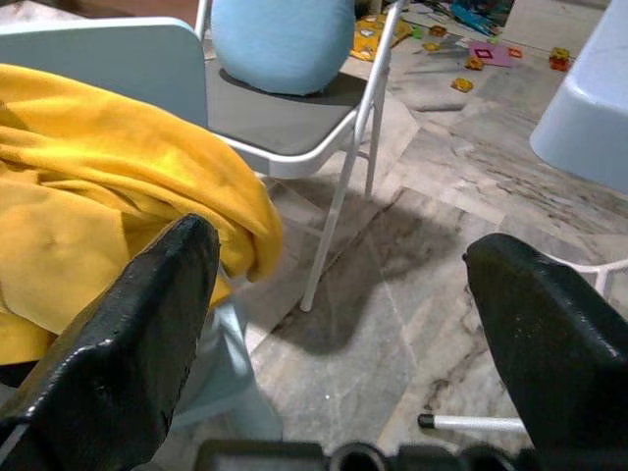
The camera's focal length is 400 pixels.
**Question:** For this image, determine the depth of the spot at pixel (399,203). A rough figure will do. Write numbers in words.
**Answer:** one thousand two hundred fourteen millimetres

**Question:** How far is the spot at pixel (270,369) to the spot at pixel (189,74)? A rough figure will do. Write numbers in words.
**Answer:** six hundred twenty-one millimetres

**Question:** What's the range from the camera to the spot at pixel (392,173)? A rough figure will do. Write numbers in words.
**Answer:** one thousand three hundred three millimetres

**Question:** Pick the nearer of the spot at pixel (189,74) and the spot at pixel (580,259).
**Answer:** the spot at pixel (189,74)

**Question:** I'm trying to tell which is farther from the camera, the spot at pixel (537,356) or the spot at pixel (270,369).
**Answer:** the spot at pixel (270,369)

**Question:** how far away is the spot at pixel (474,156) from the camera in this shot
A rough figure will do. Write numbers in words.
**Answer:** one thousand three hundred eighty millimetres

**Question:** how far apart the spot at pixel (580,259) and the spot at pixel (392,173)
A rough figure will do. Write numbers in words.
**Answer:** five hundred ninety-five millimetres

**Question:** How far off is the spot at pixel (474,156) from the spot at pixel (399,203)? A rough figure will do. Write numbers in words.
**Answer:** three hundred eighty-eight millimetres

